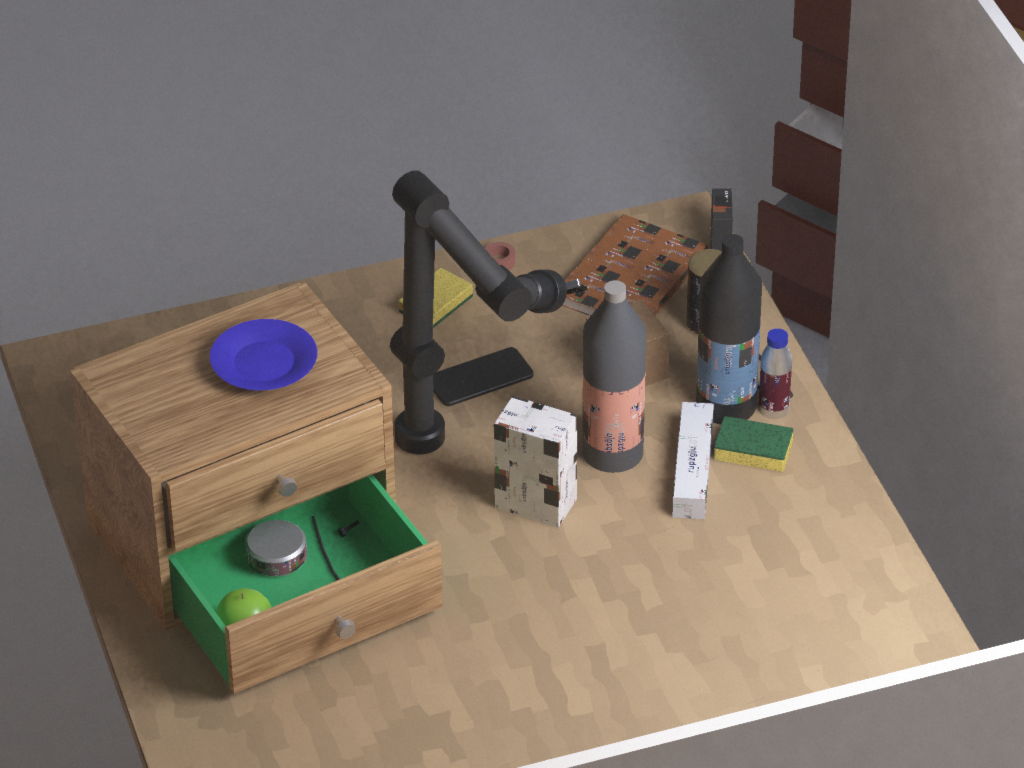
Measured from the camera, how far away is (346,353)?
201.42 inches

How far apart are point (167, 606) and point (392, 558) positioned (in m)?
0.32

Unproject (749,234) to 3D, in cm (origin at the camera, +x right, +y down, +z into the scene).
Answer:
(45.6, -28.7, 718.7)

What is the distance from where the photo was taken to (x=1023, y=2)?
21.082 feet

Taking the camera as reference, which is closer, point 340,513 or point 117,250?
point 340,513

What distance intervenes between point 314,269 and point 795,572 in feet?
6.96

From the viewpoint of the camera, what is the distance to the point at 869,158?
18.908ft

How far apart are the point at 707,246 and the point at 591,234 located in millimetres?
183

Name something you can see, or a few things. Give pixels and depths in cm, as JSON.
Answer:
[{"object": "book", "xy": [635, 264], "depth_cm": 566.5}]

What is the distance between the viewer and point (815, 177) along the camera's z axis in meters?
6.71

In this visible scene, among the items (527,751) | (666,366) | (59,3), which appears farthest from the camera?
(59,3)

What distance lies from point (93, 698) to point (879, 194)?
1604mm

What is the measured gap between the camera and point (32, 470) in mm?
6711

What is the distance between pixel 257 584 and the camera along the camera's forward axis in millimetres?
5167

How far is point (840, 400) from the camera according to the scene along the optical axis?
6158 mm

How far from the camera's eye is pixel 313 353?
509.3 cm

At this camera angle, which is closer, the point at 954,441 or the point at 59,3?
the point at 954,441

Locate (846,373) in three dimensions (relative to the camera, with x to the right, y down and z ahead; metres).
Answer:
(0.545, -0.017, 6.098)
